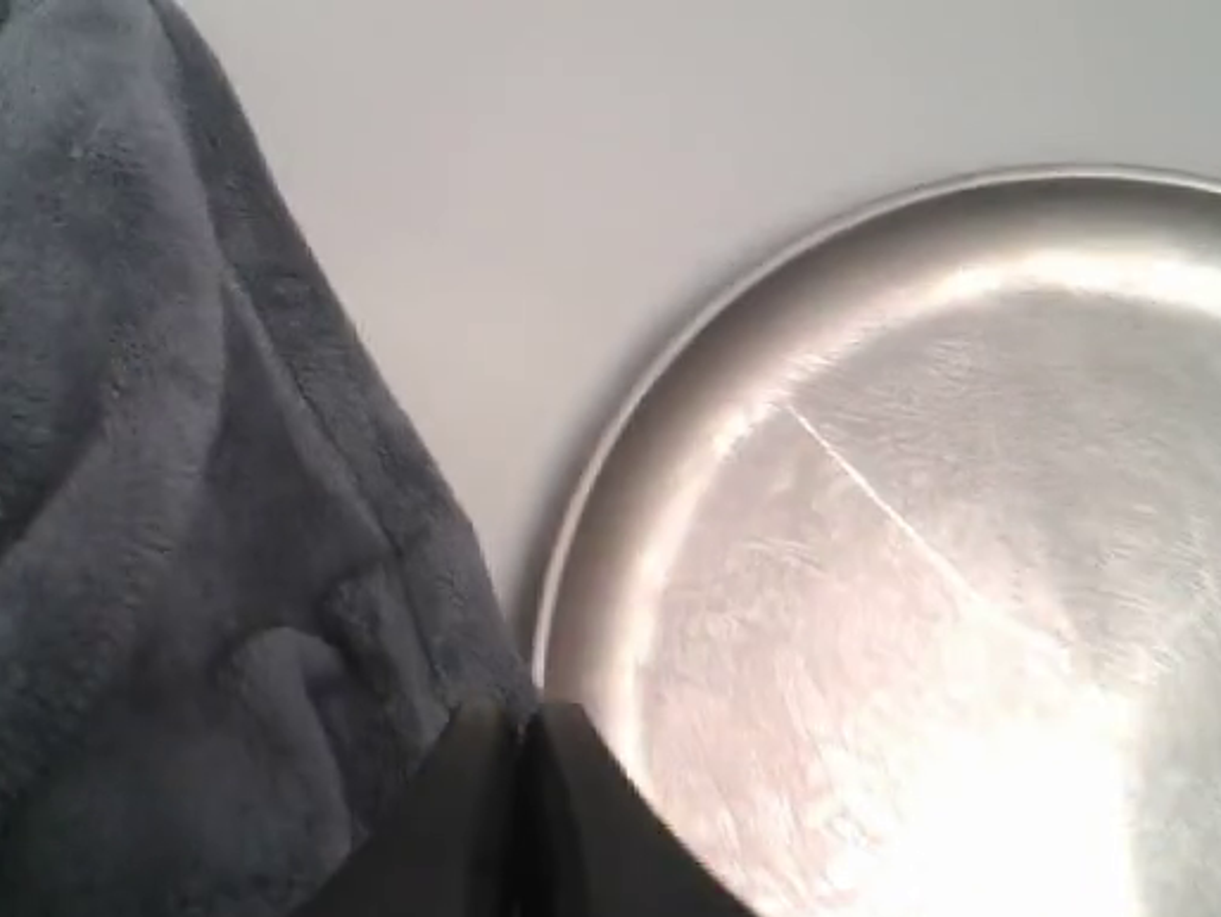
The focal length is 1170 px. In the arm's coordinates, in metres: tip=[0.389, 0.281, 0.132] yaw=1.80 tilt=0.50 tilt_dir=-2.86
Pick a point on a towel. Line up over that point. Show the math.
Towel: pixel (122, 604)
Spot straight below the gripper: (514, 765)
Gap right in the image ≈ -0.068 m
Gap up in the image ≈ 0.030 m
Image right, in the arm's axes = (cos(yaw), sin(yaw)) = (cos(1.80), sin(1.80)) = (-0.227, 0.974)
Image up, in the arm's axes = (-sin(yaw), cos(yaw)) = (-0.974, -0.227)
Move = gap right * image right + gap up * image up = -0.068 * (-0.227, 0.974) + 0.030 * (-0.974, -0.227) = (-0.014, -0.073) m
New position = tip + move = (0.389, 0.281) + (-0.014, -0.073) = (0.375, 0.208) m
Distance to move = sqrt((-0.014)^2 + (-0.073)^2) = 0.074 m
Lined up already (within 0.02 m)? 0.074 >= 0.02, so no
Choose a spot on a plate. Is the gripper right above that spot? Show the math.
Plate: pixel (903, 595)
Spot straight below the gripper: (514, 765)
Gap right in the image ≈ 0.088 m
Gap up in the image ≈ 0.040 m
Image right, in the arm's axes = (cos(yaw), sin(yaw)) = (cos(1.80), sin(1.80)) = (-0.227, 0.974)
Image up, in the arm's axes = (-sin(yaw), cos(yaw)) = (-0.974, -0.227)
Move = gap right * image right + gap up * image up = 0.088 * (-0.227, 0.974) + 0.040 * (-0.974, -0.227) = (-0.059, 0.077) m
New position = tip + move = (0.389, 0.281) + (-0.059, 0.077) = (0.330, 0.358) m
Distance to move = sqrt((-0.059)^2 + 0.077^2) = 0.097 m
Lined up (within 0.02 m)? 0.097 >= 0.02, so no
